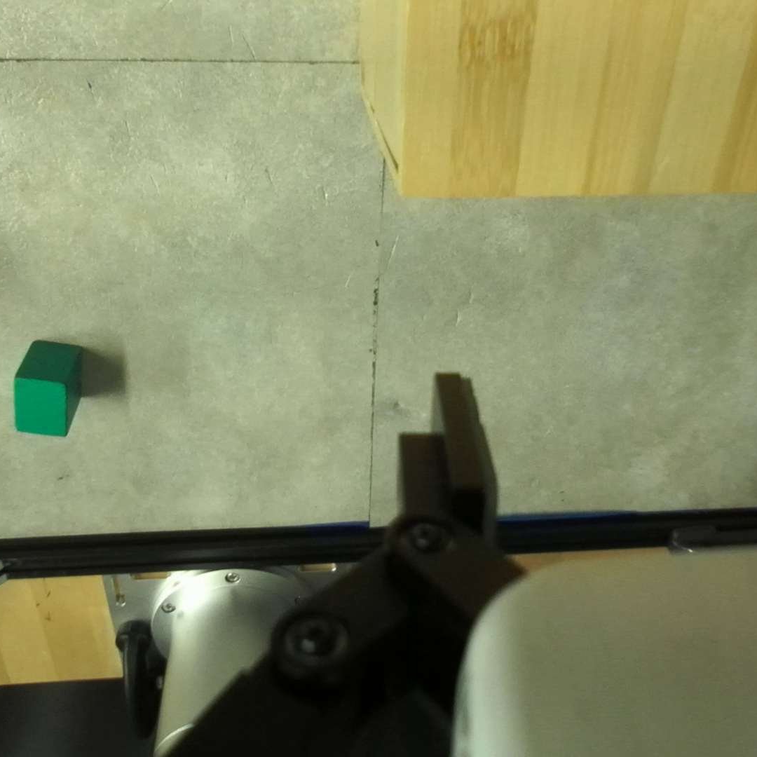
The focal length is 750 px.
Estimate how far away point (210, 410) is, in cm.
46.9
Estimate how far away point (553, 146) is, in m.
0.234
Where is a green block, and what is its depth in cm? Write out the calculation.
Position in the image: (50, 366)
Opposite edges: (45, 434), (50, 342)
Apparent span = sqrt((50 - 45)^2 + (434 - 342)^2) = 92 px
Actual span ≈ 5.3 cm
Distance = focal length * actual span / apparent span = 750 * 5.3 / 92 = 43.2 cm
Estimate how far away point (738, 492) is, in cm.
54.7
